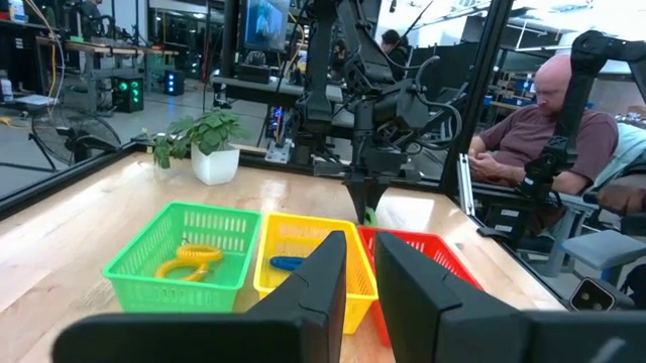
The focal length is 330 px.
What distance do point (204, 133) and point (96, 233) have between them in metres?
0.22

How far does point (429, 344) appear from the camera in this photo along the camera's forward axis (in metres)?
0.06

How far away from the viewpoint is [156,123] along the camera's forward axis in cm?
324.3

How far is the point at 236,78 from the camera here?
1.14 m

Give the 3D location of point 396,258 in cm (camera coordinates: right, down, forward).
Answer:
(1.8, 1.9, 8.2)

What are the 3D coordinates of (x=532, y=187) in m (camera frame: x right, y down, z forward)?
(0.518, 0.006, 0.813)

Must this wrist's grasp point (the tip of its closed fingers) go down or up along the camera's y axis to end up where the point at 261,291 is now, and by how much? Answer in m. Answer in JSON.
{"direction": "down", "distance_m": 0.073}

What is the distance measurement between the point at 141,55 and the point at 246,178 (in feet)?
12.36

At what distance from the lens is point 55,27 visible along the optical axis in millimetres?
3093

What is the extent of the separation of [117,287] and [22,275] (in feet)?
0.46

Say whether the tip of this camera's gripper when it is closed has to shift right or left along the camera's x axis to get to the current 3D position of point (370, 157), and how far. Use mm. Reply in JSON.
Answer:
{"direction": "right", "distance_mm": 58}

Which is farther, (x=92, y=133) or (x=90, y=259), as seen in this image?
(x=92, y=133)

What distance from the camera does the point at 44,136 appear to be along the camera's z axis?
219.6cm

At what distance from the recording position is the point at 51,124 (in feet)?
7.39

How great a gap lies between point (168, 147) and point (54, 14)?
146.72 inches

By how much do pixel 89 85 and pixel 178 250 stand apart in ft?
12.56

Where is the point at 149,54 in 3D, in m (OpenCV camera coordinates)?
(-1.969, -1.454, 3.623)

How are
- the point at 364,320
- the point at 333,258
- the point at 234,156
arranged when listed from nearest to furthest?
the point at 333,258
the point at 364,320
the point at 234,156

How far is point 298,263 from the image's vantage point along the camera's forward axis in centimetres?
39.4

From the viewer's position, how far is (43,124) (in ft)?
7.34

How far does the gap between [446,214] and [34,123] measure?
2.78 metres

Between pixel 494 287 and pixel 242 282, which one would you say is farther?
pixel 494 287

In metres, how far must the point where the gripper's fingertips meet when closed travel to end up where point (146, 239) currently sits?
0.30

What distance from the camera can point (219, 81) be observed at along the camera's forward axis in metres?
1.14

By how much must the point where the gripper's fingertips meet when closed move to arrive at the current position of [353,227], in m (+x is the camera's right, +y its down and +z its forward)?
(0.025, 0.034, 0.300)

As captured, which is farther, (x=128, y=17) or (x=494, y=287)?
(x=128, y=17)

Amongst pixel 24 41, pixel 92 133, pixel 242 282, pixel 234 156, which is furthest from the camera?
pixel 24 41
